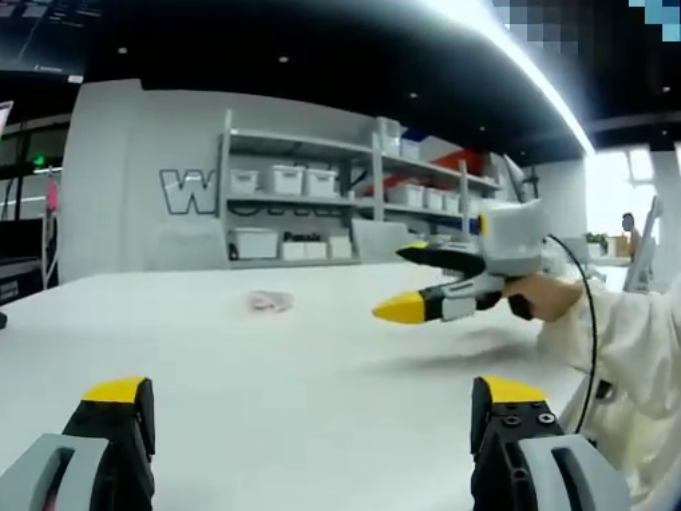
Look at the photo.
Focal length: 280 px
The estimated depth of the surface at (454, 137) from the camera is 414 cm.
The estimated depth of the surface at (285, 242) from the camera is 279 cm.
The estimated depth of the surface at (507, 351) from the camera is 28 cm.
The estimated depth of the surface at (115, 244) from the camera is 204 cm.
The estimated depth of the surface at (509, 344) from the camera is 30 cm.
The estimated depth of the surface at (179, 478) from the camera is 9 cm.
